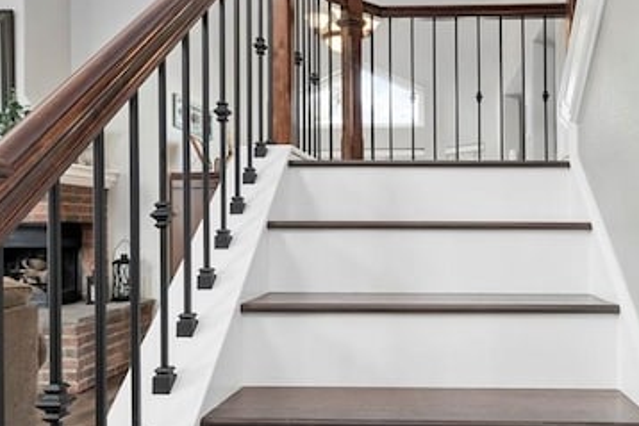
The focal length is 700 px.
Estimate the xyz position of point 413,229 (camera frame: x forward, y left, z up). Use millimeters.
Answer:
(1883, -257, -44)

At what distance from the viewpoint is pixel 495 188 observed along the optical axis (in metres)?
2.14

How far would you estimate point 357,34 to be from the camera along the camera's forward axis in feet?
12.7

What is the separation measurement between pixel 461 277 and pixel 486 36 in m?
6.68

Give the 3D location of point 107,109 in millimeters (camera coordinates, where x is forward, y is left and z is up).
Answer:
(1062, 300, 149)

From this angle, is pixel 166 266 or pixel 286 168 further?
pixel 286 168

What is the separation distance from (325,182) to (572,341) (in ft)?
3.16

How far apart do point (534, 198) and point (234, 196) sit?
92cm

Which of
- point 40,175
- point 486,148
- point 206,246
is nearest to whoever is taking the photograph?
point 40,175

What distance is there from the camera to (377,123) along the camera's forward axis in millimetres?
8845

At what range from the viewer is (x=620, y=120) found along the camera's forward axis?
1577 millimetres

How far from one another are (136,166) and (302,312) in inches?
20.6

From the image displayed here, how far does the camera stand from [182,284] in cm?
159

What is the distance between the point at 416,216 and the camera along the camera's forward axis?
2184 millimetres

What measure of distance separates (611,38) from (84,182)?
5.05 m

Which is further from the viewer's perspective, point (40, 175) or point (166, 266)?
point (166, 266)

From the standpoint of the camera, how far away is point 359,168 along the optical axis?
218 centimetres

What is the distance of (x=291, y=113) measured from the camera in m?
2.42

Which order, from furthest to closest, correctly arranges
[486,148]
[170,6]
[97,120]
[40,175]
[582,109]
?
[486,148] > [582,109] > [170,6] > [97,120] > [40,175]

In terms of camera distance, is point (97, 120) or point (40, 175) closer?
point (40, 175)

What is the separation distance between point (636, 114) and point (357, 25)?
2580 millimetres

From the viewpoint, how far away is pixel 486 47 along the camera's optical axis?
8.00 m

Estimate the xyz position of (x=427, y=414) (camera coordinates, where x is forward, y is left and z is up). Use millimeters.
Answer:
(1316, -208, -388)
